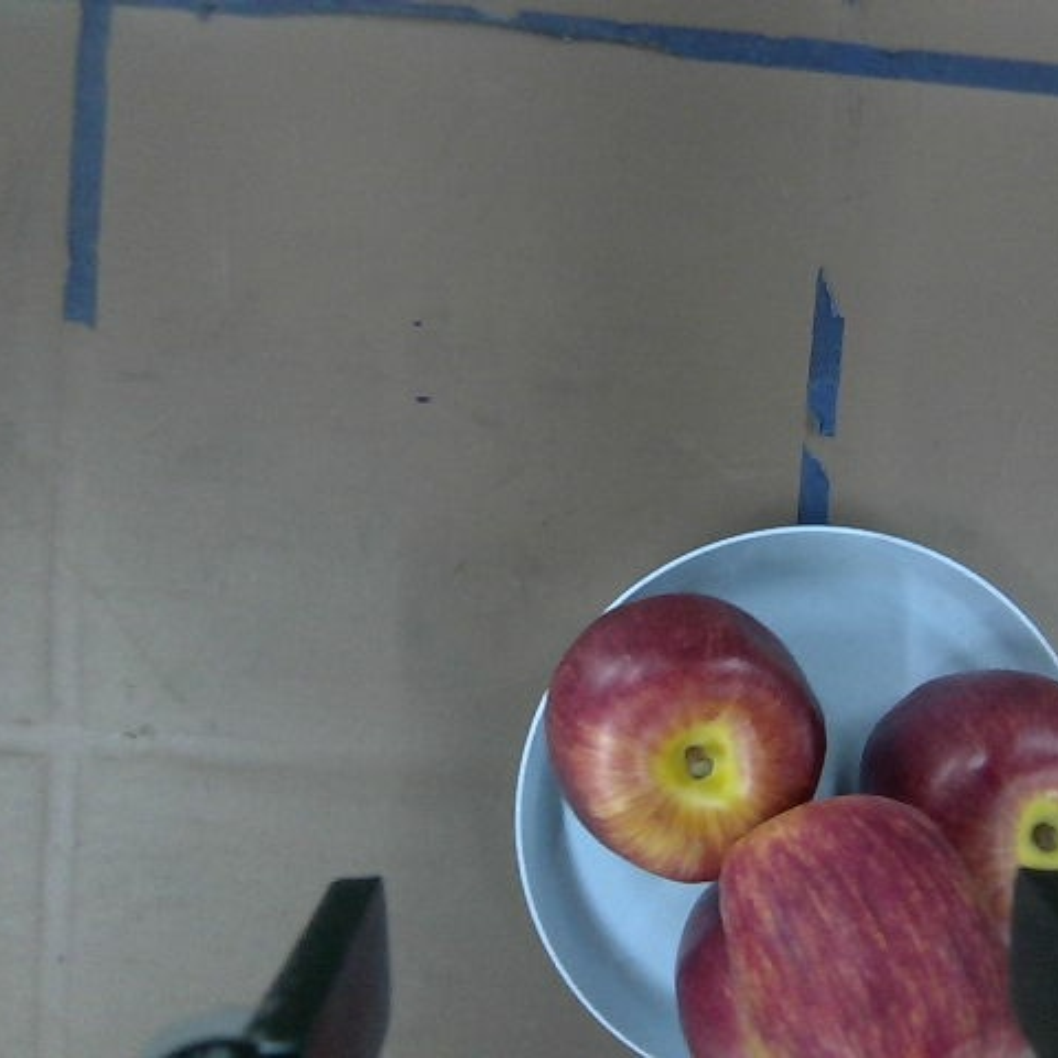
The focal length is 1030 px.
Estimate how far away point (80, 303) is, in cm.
32.0
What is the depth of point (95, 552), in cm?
32.4
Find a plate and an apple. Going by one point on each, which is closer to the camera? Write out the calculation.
Plate: pixel (873, 611), depth ≈ 32.7 cm
Apple: pixel (684, 717), depth ≈ 26.0 cm
Compare the depths: 26.0 < 32.7
Closer to the camera: apple
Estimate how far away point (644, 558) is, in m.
0.33
